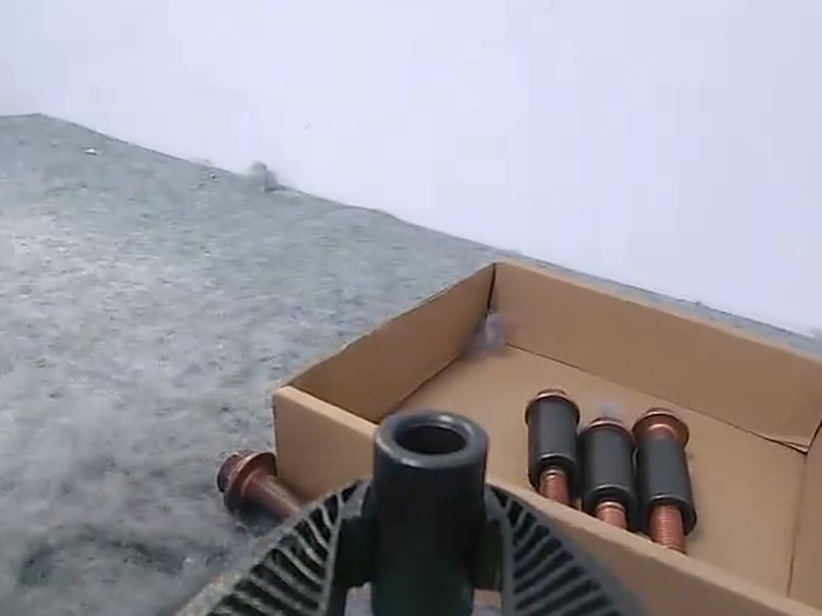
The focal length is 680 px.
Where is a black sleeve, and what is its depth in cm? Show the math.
Pixel: (425, 513)
Edge pixels: (371, 525), (484, 527)
Size in the image = sqrt((484 - 371)**2 + (527 - 525)**2) = 113 px
True size ~ 1.8 cm
Depth = focal length * true size / size in the image = 680 * 1.8 / 113 = 10.8 cm
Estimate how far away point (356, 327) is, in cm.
33.9
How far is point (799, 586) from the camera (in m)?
0.200
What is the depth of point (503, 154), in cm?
46.2
